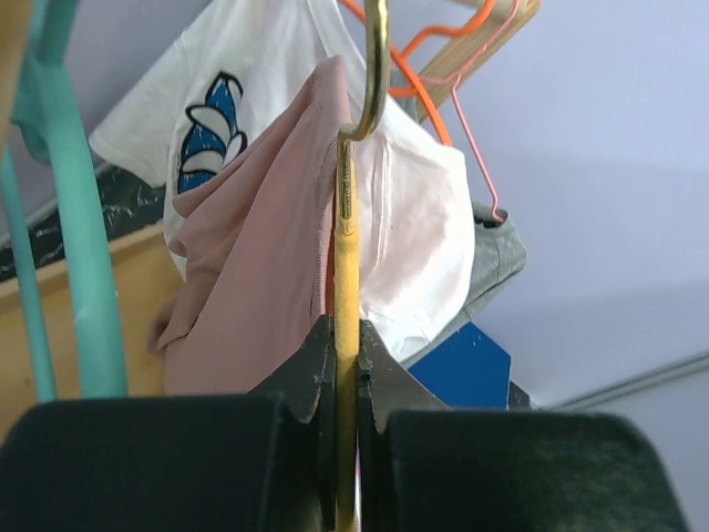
In terms of depth, which comes first from the camera: point (153,80) or point (575,331)?
=> point (153,80)
Measure how far point (152,288) and point (559,283) are from each other. Answer in cm.
=> 78.8
What's the distance between point (153,80) and point (223,73) in cm?
=> 10.7
What distance is point (559,283) from the camera at in cm?
=> 91.6
Looking at this photo, what's the depth of point (152,288) in cm?
=> 63.6
